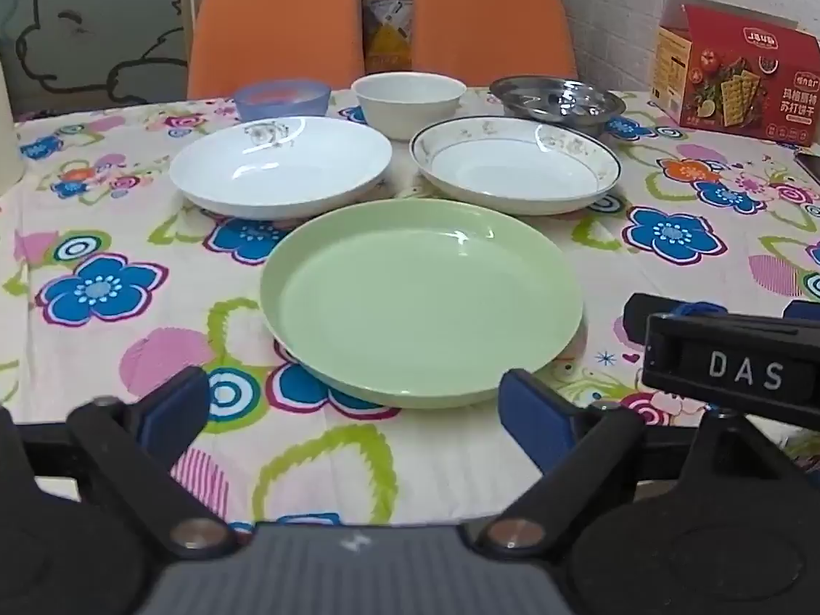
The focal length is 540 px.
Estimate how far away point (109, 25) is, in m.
1.455
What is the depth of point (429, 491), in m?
0.201
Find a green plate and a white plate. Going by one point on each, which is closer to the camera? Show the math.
Green plate: at (406, 304), depth ≈ 30.6 cm
White plate: at (297, 166), depth ≈ 47.2 cm
Comparison: 30.6 < 47.2
Closer: green plate
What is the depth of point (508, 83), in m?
0.558
